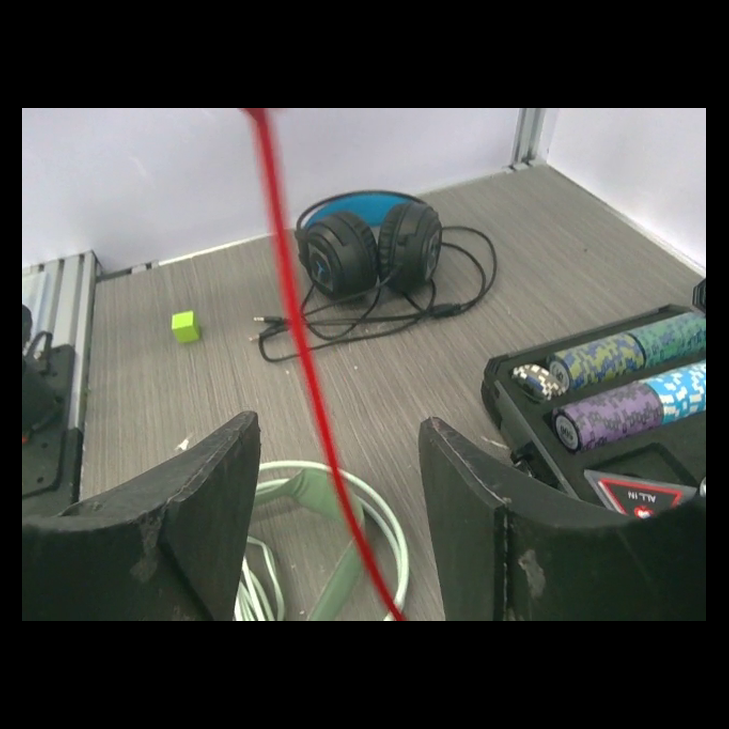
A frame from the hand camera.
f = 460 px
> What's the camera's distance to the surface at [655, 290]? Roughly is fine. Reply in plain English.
I'd say 54 cm.
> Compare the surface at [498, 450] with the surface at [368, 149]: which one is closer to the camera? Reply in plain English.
The surface at [498, 450] sits closer.
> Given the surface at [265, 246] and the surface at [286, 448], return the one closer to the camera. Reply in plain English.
Closer: the surface at [286, 448]
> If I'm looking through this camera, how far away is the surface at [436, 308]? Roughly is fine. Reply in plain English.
The surface at [436, 308] sits about 53 cm away.
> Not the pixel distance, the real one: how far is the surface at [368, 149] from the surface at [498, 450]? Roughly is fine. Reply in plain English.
Roughly 53 cm.
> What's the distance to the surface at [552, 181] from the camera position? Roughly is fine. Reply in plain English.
It's roughly 72 cm from the lens.
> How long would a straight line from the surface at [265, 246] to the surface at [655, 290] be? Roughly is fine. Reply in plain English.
Looks like 50 cm.
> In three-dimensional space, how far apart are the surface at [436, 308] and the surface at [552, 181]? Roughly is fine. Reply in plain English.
Straight line: 35 cm.
